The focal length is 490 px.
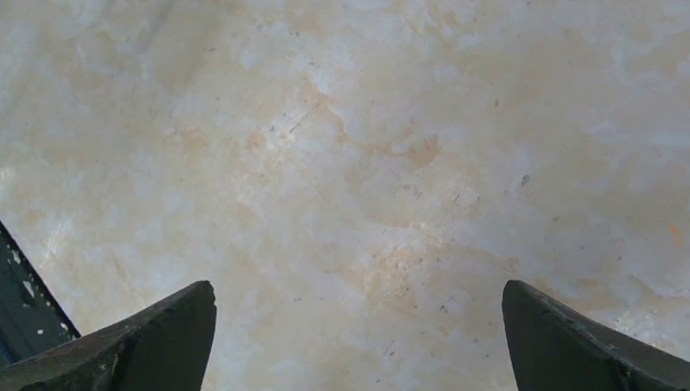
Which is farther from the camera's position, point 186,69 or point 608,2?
point 186,69

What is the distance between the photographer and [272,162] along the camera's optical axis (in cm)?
31.5

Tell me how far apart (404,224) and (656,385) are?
21.1 centimetres

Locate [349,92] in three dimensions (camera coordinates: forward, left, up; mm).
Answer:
(296, -3, 61)

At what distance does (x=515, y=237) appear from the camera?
25.3 centimetres

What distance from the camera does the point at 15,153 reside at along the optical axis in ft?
1.347

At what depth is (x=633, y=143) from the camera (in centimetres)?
23.4

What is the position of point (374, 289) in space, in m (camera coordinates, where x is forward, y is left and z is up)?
(0.283, -0.018, -0.055)

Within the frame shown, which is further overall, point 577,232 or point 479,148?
point 479,148

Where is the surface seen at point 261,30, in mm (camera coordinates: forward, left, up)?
(323, 53, 105)

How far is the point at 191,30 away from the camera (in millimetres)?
345

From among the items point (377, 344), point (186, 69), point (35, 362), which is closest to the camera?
point (35, 362)

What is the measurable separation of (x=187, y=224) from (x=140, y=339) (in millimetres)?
249

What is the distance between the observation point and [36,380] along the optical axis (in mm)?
73

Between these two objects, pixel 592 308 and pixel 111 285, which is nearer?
pixel 592 308

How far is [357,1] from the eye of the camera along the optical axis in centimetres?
29.7

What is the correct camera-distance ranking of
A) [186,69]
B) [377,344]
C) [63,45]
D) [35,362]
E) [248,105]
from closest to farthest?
[35,362]
[377,344]
[248,105]
[186,69]
[63,45]

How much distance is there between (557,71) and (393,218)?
11.7 cm

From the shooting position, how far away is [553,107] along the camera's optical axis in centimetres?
25.0

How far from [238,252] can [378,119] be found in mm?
126

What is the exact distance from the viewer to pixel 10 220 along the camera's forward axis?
0.410 metres

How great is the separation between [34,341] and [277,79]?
0.946 ft

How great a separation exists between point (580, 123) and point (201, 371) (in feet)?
0.699
